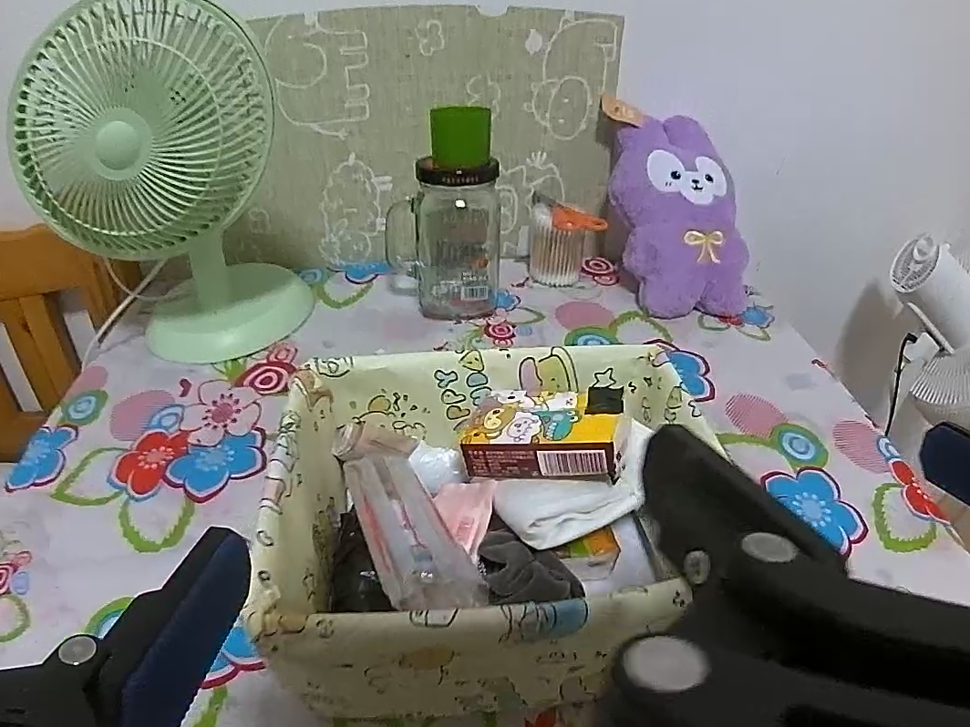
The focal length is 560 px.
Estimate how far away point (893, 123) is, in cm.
56.1
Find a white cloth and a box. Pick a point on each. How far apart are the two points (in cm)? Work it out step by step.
White cloth: at (550, 514), depth ≈ 23.6 cm
Box: at (514, 436), depth ≈ 25.0 cm
Offset across the image ≈ 3.6 cm
Depth offset = 25.0 - 23.6 = 1.4 cm
Distance = √(offset across the image² + depth offset²) = √(3.6² + 1.4²) = 3.9 cm
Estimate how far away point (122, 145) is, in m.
0.302
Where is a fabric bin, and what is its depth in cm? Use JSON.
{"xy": [530, 654], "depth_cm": 18.5}
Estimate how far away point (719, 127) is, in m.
0.567
